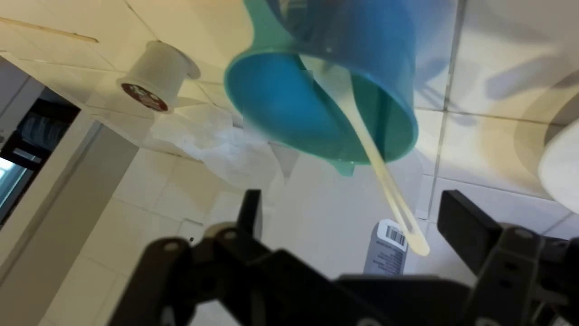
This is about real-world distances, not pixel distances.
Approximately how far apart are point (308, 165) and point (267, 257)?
0.207 meters

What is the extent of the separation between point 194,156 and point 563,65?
1.144 ft

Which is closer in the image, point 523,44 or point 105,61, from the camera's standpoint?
point 523,44

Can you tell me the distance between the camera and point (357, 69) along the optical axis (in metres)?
0.120

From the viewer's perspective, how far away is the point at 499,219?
14.12 inches

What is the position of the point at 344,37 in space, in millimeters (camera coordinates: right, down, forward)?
(21, -48, 127)

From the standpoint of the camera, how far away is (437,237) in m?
0.435

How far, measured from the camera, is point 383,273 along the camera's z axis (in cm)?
24.5

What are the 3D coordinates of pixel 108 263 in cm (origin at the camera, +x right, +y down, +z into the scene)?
(-32.1, 17.6, 58.5)

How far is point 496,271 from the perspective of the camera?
8.9 centimetres

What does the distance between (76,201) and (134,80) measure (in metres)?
0.549

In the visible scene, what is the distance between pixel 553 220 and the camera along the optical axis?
0.312 meters

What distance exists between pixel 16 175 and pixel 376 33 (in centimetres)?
564.8

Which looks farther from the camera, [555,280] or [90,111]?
[90,111]

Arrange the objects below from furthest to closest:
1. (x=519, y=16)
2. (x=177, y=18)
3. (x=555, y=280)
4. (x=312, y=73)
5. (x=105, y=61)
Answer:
(x=105, y=61)
(x=177, y=18)
(x=312, y=73)
(x=519, y=16)
(x=555, y=280)

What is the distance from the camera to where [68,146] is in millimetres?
753

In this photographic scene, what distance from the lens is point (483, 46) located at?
16.6 centimetres

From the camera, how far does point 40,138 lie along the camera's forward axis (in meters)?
4.267

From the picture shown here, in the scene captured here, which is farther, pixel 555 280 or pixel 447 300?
pixel 555 280

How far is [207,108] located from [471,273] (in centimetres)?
37.2

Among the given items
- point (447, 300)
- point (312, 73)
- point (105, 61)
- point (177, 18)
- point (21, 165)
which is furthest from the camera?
point (21, 165)

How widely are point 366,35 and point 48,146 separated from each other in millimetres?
5135

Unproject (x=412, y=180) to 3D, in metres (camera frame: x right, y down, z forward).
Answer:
(0.107, 0.015, 0.291)
